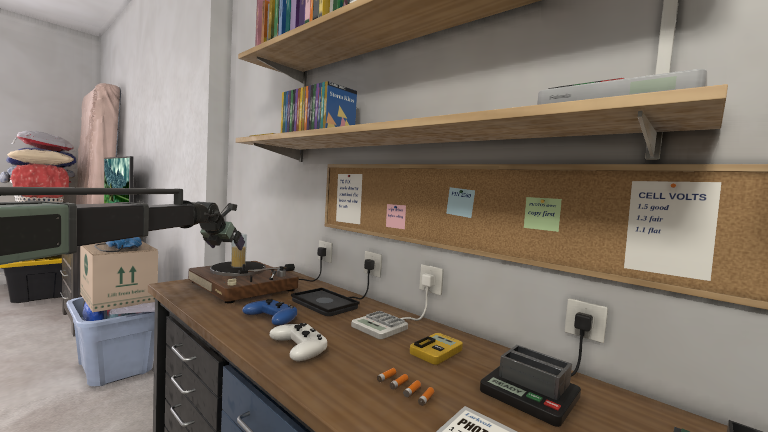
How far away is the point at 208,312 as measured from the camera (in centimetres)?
107.5

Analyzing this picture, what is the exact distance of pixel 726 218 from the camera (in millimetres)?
668

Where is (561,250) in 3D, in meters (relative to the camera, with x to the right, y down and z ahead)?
(0.433, 0.084, 0.863)

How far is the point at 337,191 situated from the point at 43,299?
11.703 ft

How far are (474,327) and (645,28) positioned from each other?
2.722ft

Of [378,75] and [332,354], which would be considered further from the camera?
[378,75]

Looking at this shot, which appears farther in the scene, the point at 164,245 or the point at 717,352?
the point at 164,245

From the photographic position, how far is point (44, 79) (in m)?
3.670

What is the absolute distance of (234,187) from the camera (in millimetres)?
2058

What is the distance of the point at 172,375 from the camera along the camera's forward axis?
126.1cm

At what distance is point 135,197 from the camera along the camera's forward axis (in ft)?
10.057

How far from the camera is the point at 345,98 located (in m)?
1.227

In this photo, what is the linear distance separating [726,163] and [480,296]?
60.7 cm

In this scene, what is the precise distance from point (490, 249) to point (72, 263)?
2.983 meters

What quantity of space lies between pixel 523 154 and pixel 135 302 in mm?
2261

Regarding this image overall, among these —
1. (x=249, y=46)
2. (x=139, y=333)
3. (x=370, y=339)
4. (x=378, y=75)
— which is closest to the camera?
(x=370, y=339)

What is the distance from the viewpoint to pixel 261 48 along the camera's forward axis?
1324 millimetres

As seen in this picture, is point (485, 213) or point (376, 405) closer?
point (376, 405)

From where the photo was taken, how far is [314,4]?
1.175 meters

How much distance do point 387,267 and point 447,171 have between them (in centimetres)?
40.9

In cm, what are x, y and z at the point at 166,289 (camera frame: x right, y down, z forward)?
(-77.8, 26.3, 126.7)

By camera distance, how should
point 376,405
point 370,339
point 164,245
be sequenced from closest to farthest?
point 376,405
point 370,339
point 164,245

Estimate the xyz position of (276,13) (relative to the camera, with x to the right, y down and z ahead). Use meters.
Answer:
(-0.413, -0.777, 1.360)
